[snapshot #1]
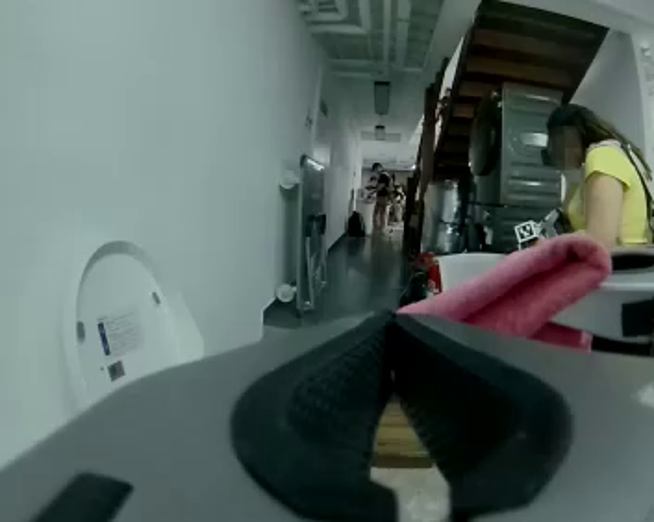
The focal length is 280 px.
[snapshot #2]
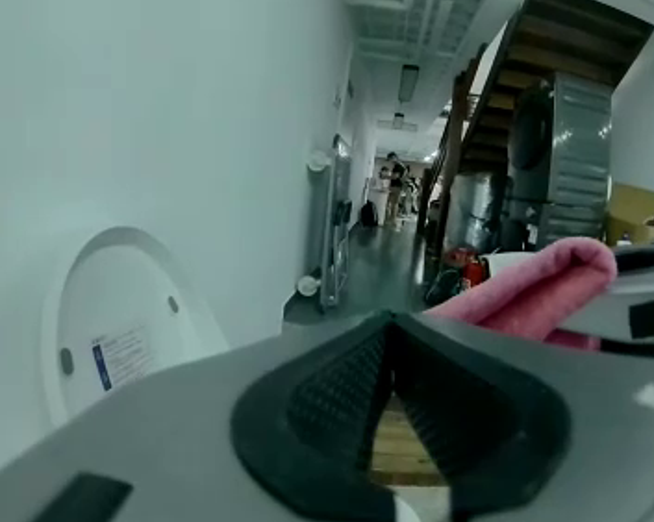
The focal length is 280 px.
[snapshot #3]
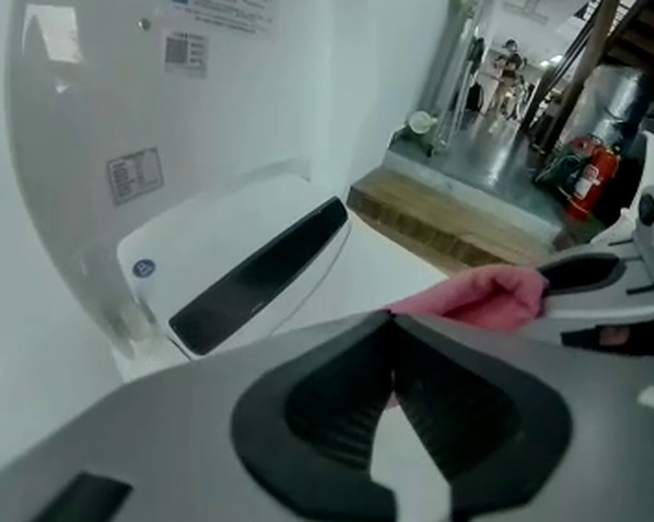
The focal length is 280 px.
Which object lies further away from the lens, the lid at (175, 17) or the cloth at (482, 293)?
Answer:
lid
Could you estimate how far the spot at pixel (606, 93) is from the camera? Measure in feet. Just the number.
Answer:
3.8
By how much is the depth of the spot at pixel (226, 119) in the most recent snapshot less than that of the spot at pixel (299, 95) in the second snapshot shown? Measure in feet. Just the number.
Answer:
3.2
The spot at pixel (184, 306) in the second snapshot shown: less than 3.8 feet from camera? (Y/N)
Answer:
Y
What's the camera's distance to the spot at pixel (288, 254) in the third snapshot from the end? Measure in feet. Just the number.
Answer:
7.5
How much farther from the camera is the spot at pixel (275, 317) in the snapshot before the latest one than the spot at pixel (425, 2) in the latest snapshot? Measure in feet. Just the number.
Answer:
2.9
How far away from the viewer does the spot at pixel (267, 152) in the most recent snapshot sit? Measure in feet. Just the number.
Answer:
1.1
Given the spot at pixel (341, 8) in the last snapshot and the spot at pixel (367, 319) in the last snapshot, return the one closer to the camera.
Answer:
spot at pixel (367, 319) in the last snapshot
